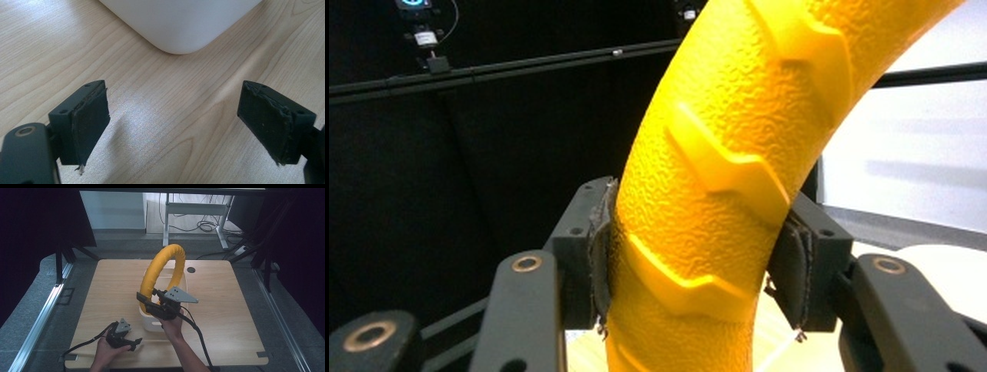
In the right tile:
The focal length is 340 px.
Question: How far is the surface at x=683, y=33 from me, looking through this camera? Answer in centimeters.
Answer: ~127.3 cm

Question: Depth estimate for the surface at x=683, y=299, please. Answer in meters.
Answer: ~0.076 m

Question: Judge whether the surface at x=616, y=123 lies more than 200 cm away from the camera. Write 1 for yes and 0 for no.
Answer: 0

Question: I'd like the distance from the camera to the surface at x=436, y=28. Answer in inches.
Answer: ~32.9 in

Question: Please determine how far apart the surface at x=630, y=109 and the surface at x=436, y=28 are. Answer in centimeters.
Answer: ~61.9 cm

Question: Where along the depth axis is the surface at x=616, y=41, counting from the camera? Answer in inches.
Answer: ~45.8 in

